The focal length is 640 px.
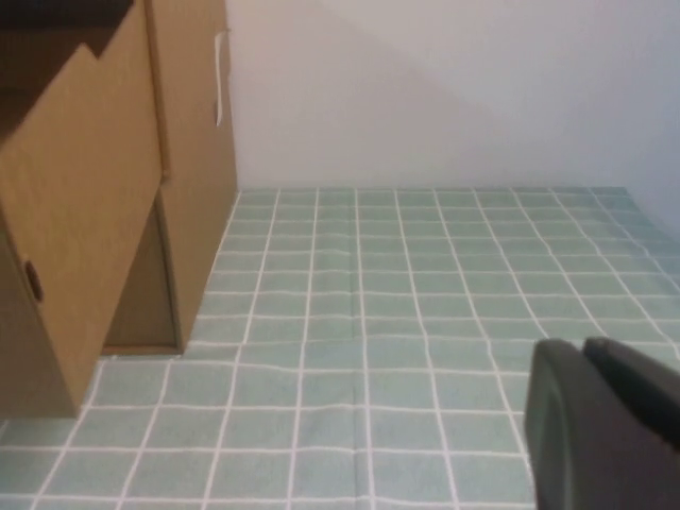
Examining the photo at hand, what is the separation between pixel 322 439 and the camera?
0.42 m

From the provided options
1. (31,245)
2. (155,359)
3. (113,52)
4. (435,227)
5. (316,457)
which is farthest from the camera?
(435,227)

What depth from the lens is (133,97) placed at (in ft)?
1.18

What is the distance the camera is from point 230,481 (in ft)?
1.26

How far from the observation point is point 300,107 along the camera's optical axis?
76.1cm

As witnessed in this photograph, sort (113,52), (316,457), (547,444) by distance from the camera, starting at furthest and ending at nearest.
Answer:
1. (316,457)
2. (113,52)
3. (547,444)

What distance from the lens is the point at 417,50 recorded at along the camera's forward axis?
72.5 centimetres

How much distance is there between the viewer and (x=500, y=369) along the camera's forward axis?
48.2cm

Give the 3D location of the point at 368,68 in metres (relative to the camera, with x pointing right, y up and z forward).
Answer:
(0.042, 0.222, 0.736)

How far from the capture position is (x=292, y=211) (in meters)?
0.75

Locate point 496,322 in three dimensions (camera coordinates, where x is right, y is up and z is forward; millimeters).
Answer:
(138, -50, 539)

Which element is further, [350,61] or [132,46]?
[350,61]

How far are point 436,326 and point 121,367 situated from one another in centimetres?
25.0

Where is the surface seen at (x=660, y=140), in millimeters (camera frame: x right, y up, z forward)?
(393, 146, 774)

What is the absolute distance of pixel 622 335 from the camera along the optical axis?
0.52 metres

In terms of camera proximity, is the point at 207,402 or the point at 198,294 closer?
the point at 207,402

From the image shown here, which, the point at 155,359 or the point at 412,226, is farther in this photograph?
the point at 412,226

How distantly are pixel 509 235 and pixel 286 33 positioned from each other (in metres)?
0.33

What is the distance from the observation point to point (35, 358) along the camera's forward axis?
24.5cm

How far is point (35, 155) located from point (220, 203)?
17.35 inches

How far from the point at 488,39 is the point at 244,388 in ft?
1.59

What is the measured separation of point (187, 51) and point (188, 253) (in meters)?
0.16

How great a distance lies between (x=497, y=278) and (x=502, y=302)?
4.2cm
